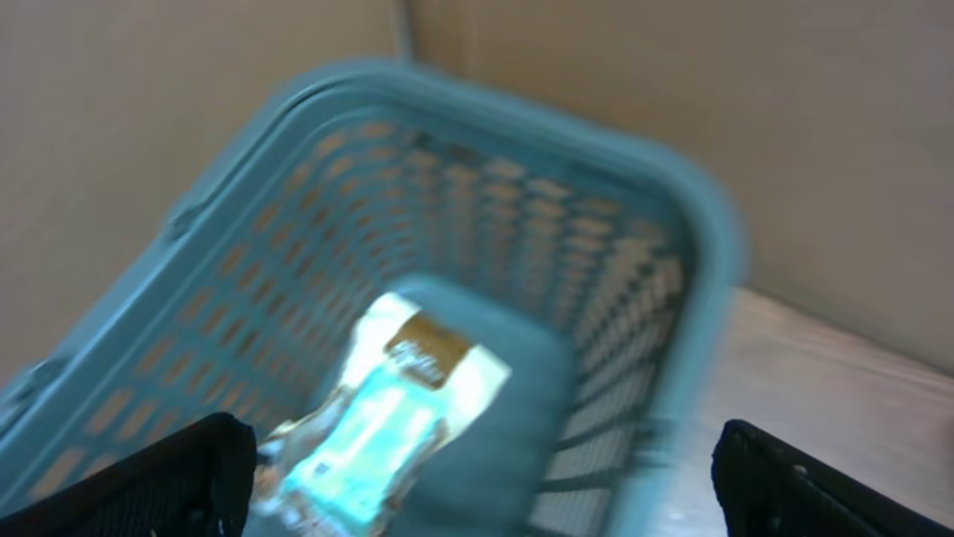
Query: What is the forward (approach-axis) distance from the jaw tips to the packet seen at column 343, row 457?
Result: 219 millimetres ahead.
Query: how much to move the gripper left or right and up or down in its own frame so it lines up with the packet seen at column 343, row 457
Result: Move 111 millimetres left and 243 millimetres down.
